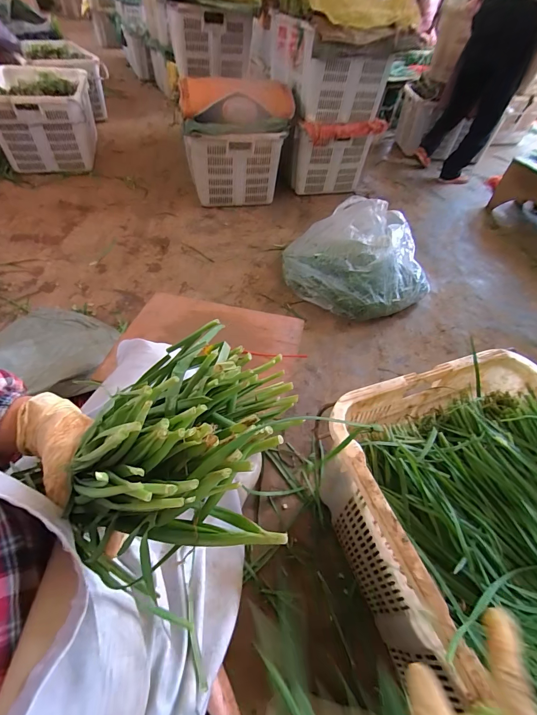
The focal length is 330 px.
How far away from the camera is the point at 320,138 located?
151.2cm

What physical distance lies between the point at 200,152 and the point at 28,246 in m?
0.796

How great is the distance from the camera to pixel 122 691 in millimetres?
270

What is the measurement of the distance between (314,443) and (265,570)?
0.314 m

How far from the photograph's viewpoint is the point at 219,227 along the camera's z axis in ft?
4.977

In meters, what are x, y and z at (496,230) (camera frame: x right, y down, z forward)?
(1.117, -0.619, 1.616)

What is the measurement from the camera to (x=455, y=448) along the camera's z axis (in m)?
0.592

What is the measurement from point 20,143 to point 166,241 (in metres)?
0.793

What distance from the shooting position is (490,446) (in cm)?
59.2

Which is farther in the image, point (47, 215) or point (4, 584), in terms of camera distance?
point (47, 215)

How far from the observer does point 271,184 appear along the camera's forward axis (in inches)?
62.23

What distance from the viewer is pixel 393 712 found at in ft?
1.093

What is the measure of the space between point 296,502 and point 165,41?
272.3 cm

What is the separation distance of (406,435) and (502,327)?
0.895 m

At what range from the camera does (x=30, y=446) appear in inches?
13.19

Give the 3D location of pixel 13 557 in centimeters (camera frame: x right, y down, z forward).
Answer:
(-16.3, 12.8, 21.4)

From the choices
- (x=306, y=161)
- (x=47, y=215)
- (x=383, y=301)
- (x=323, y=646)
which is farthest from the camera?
(x=306, y=161)

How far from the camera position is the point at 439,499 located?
55.0 cm

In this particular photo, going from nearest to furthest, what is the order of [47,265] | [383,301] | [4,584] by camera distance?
[4,584], [383,301], [47,265]

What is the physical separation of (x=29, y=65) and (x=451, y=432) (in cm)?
245.2

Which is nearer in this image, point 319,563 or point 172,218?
point 319,563

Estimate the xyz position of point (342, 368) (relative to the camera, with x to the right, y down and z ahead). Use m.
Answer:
(0.234, 0.033, 1.050)

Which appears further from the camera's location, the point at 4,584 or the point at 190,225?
the point at 190,225
